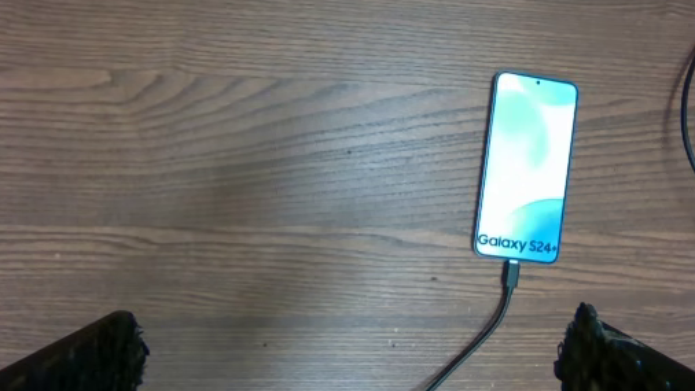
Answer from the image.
The estimated depth of the spot at (390, 19) from the camera is 0.374 meters.
Along the camera's viewing axis, the spot at (94, 338) is 0.082 meters out.
The distance from the camera to the spot at (13, 329) is 0.355 meters.
From where the picture was taken, the spot at (285, 92) is about 0.368 meters away.
The camera sees the spot at (136, 185) at a depth of 0.360 meters.
Straight-line distance, the spot at (94, 338) to the spot at (302, 377): 0.317 meters.
